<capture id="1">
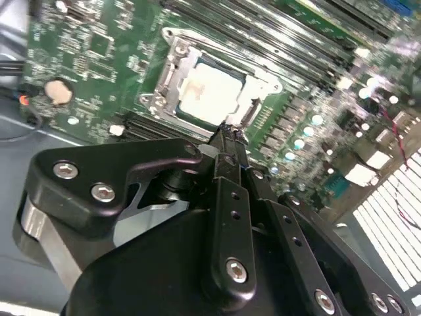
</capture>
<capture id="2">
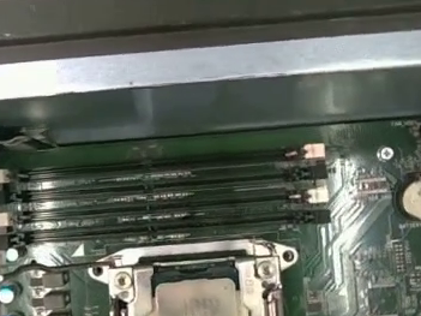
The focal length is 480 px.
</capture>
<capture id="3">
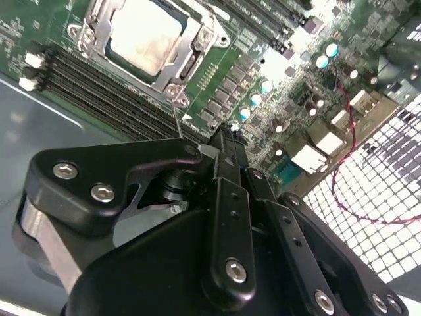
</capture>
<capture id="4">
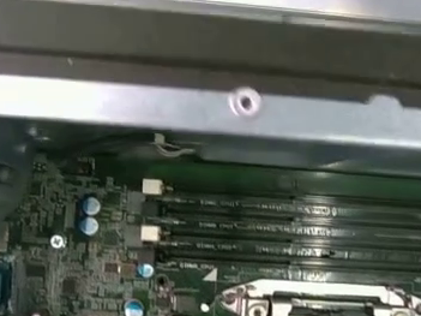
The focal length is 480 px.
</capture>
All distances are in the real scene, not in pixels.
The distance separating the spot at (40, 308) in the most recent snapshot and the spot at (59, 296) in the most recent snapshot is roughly 10 mm.
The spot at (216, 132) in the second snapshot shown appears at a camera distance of 231 mm.
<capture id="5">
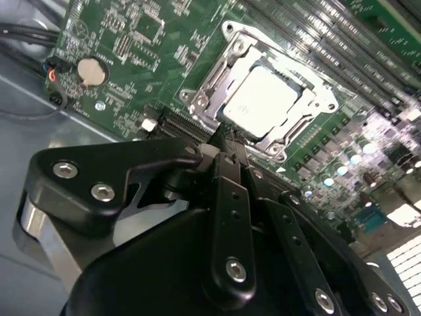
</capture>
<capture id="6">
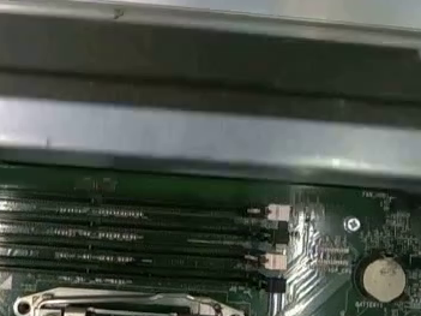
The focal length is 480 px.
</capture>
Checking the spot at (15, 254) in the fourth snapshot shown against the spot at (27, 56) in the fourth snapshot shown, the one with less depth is the spot at (27, 56) in the fourth snapshot shown.
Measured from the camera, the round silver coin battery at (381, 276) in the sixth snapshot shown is 222 mm away.
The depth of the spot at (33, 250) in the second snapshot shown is 225 mm.
